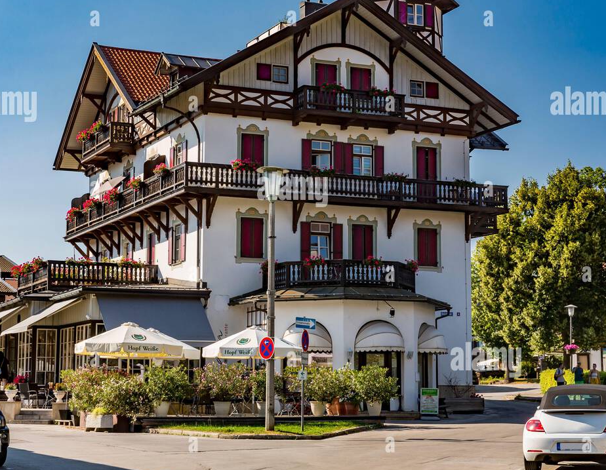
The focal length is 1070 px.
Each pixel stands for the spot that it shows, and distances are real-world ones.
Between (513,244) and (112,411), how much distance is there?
3709cm

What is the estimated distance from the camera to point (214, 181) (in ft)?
133

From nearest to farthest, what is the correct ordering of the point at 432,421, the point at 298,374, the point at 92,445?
the point at 92,445
the point at 298,374
the point at 432,421

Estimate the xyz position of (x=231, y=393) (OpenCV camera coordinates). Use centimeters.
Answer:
(-224, 495, 3330)

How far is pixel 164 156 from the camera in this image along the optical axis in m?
45.2

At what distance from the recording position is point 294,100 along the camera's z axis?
43.1 metres

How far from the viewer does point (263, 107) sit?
42453 millimetres

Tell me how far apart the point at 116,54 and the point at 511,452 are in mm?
31581

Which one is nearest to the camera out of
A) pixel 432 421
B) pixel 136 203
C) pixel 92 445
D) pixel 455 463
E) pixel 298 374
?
pixel 455 463

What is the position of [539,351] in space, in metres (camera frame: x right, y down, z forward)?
(13.75, 6.75, 62.20)

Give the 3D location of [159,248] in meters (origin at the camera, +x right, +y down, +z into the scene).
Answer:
(-6.13, 0.56, 45.30)

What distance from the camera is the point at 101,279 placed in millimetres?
42981

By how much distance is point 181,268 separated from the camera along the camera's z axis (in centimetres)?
4307

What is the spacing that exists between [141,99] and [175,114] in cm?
305

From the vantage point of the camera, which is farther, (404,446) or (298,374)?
(298,374)

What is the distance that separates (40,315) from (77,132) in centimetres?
1533

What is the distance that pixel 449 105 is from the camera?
46.5m

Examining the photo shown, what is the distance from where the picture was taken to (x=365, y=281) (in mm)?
40459

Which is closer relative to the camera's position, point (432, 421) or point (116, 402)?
point (116, 402)

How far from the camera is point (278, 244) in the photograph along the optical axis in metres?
42.8

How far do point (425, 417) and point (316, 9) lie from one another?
60.0ft

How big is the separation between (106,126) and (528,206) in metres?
26.8

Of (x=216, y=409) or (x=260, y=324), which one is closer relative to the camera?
(x=216, y=409)
